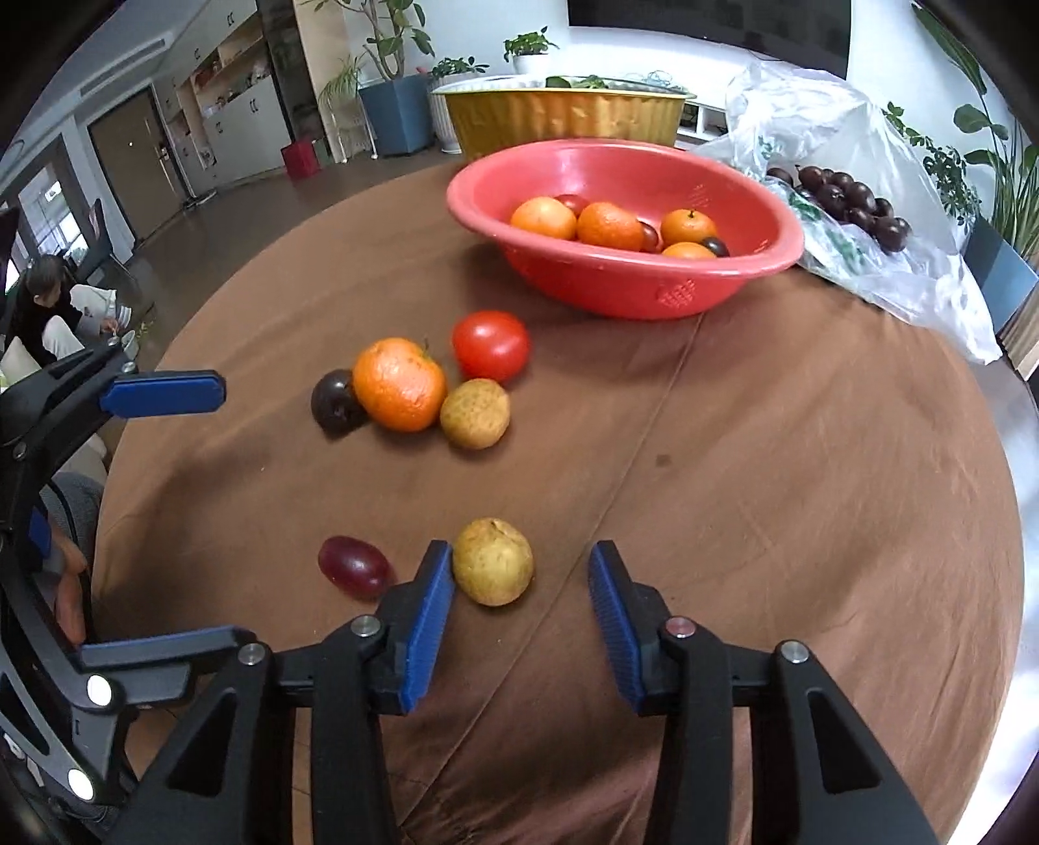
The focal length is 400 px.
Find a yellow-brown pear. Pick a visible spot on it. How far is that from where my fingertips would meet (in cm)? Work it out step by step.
Where the fingertips would meet: at (524, 561), depth ≈ 12.9 cm
Yellow-brown pear: at (475, 413), depth ≈ 13.9 cm
Ahead = object depth - fingertip depth = 13.9 - 12.9 = 1.0 cm
Right of the fingertips ≈ -1.7 cm
Down from the fingertips ≈ -5.0 cm
Straight-line distance = sqrt(ahead^2 + right^2 + down^2) = sqrt(1.0^2 + (-1.7)^2 + (-5.0)^2) = 5.4 cm
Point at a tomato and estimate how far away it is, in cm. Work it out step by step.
Location: (489, 344)
Opposite edges: (452, 347), (530, 347)
Size in the image = 530 - 452 = 78 px
Actual size ≈ 3.2 cm
Depth = focal length * actual size / size in the image = 400 * 3.2 / 78 = 16.4 cm
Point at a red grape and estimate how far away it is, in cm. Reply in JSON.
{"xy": [355, 565], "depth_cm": 11.7}
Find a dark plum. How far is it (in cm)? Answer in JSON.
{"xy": [337, 401], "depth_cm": 15.2}
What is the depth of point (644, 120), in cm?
21.7
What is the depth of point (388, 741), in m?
0.10
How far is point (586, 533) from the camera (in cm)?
13.3
